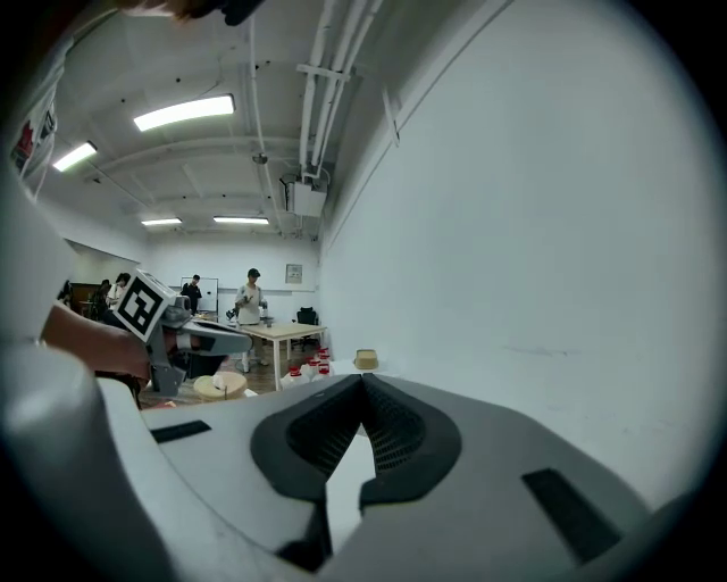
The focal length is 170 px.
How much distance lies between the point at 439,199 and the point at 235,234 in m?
5.670

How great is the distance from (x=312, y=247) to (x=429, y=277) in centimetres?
511.4

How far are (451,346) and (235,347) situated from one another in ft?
1.899

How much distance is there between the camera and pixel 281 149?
215.0 centimetres

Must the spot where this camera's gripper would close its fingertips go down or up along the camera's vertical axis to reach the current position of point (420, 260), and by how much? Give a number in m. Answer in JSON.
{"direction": "up", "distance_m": 0.164}

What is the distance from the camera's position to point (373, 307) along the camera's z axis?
1152 mm

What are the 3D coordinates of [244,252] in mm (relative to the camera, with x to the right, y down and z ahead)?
(-3439, -1020, 4453)

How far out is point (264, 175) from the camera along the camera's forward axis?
2707mm

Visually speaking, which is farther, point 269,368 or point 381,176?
point 269,368

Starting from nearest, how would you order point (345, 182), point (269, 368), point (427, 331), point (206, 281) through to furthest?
point (427, 331)
point (345, 182)
point (269, 368)
point (206, 281)

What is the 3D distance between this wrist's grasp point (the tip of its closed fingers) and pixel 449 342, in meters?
0.535

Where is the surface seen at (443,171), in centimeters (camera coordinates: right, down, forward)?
(31.3, -44.2, 54.0)

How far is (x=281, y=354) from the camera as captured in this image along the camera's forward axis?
11.729 feet

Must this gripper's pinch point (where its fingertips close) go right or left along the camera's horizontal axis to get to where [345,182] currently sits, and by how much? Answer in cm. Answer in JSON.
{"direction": "left", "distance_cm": 21.3}

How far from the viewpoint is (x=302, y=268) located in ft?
16.800

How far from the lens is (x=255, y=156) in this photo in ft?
5.287

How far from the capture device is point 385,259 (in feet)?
3.270

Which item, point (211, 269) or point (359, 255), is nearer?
point (359, 255)

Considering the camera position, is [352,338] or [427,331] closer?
[427,331]

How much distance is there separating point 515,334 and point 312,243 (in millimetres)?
5506

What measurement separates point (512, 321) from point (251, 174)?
404.7 cm

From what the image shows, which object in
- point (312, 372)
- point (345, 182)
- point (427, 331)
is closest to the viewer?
point (427, 331)

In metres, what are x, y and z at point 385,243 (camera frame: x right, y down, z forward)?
(0.147, -0.262, 1.004)

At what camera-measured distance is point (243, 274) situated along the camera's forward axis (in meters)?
4.433

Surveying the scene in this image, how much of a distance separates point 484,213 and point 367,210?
104.0cm

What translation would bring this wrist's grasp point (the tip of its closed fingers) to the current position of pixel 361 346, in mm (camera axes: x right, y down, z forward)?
(12, 419, 1226)

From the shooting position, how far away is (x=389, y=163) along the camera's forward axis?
960mm
